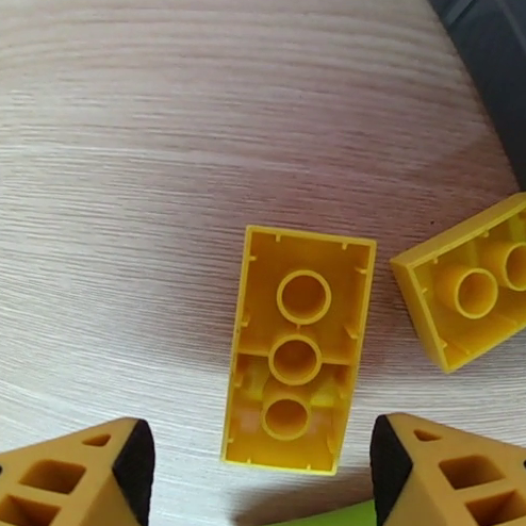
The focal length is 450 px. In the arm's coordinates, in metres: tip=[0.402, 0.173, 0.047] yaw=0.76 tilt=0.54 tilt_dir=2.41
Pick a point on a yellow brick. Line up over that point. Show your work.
Yellow brick: at (300, 350)
Going straight down, the gripper lands at: (267, 413)
Gap right in the image ≈ 0.008 m
Gap up in the image ≈ 0.016 m
Image right, in the arm's axes = (cos(yaw), sin(yaw)) = (cos(0.76), sin(0.76)) = (0.725, 0.689)
Image up, in the arm's axes = (-sin(yaw), cos(yaw)) = (-0.689, 0.725)
Move = gap right × image right + gap up × image up = 0.008 × (0.725, 0.689) + 0.016 × (-0.689, 0.725) = (-0.005, 0.017) m
Goal = tip + move = (0.402, 0.173) + (-0.005, 0.017) = (0.397, 0.190) m
Distance to move = √((-0.005)² + 0.017²) = 0.018 m
Lined up already (within 0.02 m)? 0.018 < 0.02, so yes
